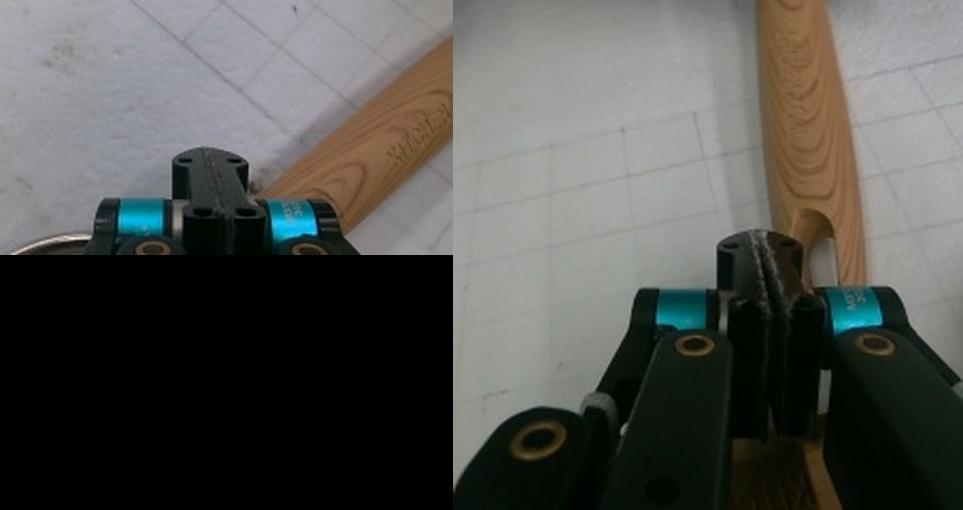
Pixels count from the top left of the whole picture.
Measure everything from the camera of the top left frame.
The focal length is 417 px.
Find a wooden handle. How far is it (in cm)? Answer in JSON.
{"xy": [413, 127], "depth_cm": 10.9}
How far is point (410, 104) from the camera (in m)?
0.11
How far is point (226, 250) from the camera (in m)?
0.07
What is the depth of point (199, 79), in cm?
12.8
